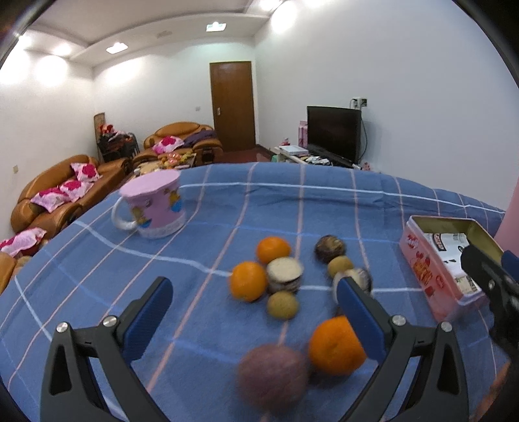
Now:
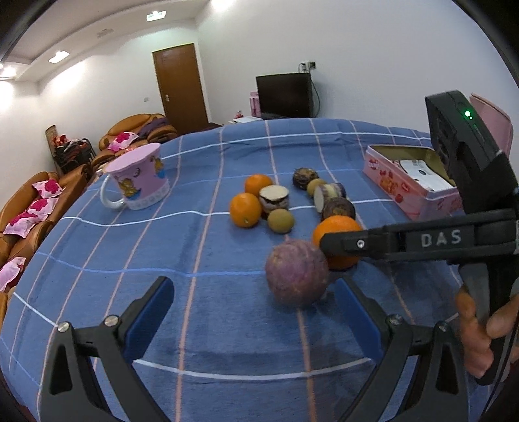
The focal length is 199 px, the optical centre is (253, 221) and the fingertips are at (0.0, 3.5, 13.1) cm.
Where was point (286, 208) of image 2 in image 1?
[294, 291]
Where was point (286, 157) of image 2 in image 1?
[315, 215]
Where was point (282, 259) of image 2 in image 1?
[251, 367]
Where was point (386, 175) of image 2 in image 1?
[422, 259]
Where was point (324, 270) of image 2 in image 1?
[296, 387]
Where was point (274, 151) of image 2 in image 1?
[304, 205]
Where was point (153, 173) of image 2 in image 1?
[167, 206]
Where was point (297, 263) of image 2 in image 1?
[264, 377]
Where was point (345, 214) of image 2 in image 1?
[350, 325]
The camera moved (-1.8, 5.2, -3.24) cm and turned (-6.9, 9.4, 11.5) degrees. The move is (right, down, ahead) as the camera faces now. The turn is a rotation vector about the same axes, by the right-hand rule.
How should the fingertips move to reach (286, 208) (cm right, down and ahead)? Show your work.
In image 1: (294, 291)
Lens distortion: small
Without the rotation = (294, 291) rotated by (6.9, -9.4, -11.5) degrees = (270, 258)
Disparity in y = 258 - 208 = 50 px
Pixels from centre = 258 - 221 = 37 px
Depth = (focal length * move down - pixels from centre * move ahead) / disparity = (199 * 5.2 - 37 * (-3.24)) / 50 = (1034.8 - (-119.88)) / 50 = 1154.68 / 50 = 23.1 cm
Right of the camera = (x - centre x) * depth / focal length = (286 - 253) * 23.1 / 199 = 3.8 cm
Down from the camera = (y - centre y) * depth / focal length = (208 - 221) * 23.1 / 199 = -1.5 cm
From the fingertips = (right, down, depth) - fingertips = (3.8, -1.5, 23.1) - (0.0, 3.5, 13.1) = (3.8, -5.0, 10.0) cm
Between the fingers? no
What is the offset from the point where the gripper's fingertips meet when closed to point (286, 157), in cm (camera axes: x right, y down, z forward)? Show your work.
In image 1: (315, 215)
Lens distortion: too large to triangulate
Depth ~ 33.3 cm
Right of the camera ~ 5.7 cm
Down from the camera ~ -11.2 cm
From the fingertips = (right, down, depth) - fingertips = (5.7, -11.2, 33.3) - (0.0, 3.5, 13.1) = (5.7, -14.7, 20.2) cm
Between the fingers? no
